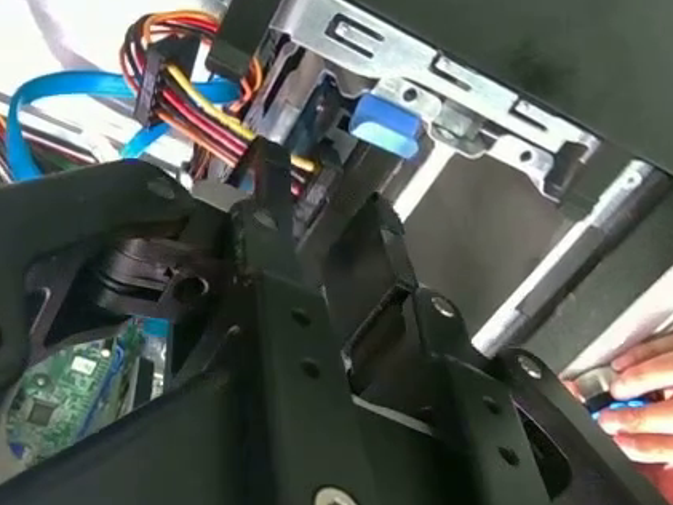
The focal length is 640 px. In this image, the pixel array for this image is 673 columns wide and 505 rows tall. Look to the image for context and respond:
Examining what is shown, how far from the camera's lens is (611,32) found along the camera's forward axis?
0.439ft

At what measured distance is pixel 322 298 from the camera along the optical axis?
0.097 m

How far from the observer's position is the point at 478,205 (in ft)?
0.816

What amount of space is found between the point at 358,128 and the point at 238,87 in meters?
0.072

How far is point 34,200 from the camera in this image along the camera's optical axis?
0.282 ft

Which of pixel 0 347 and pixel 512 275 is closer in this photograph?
pixel 0 347

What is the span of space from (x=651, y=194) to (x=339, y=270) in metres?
0.080

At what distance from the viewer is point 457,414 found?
90 millimetres

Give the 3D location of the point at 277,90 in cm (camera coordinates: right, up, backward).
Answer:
(-1.9, 5.1, -19.9)

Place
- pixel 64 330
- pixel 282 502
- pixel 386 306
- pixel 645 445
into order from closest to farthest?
pixel 282 502 < pixel 64 330 < pixel 386 306 < pixel 645 445

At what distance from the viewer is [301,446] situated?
68 millimetres

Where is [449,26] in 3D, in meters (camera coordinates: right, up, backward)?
(0.023, 0.046, -0.129)

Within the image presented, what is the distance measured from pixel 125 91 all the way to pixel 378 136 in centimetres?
7.8

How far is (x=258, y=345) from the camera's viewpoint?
3.24 inches

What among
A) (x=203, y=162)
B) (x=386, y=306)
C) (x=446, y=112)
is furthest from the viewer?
(x=203, y=162)

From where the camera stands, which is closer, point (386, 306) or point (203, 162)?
point (386, 306)

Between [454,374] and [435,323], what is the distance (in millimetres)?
20

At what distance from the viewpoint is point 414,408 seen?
10.4 centimetres

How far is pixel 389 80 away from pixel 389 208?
30 mm

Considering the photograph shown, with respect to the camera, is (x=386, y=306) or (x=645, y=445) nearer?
(x=386, y=306)

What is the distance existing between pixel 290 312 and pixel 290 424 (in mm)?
22

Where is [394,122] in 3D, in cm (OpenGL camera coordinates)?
(1.4, 3.1, -15.4)

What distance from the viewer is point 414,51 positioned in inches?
5.34
